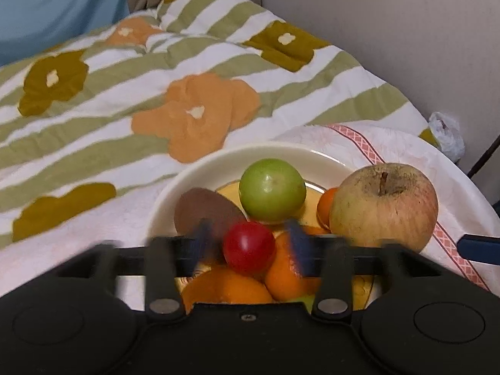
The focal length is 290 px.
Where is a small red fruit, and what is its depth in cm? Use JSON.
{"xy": [249, 246], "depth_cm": 15.8}
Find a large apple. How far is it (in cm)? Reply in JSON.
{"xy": [384, 204], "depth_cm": 14.4}
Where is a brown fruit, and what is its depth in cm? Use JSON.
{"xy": [204, 210], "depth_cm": 20.2}
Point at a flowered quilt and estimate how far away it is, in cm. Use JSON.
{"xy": [185, 109], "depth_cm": 59.7}
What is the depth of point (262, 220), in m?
0.211
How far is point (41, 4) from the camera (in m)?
0.847
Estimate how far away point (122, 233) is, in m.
0.227
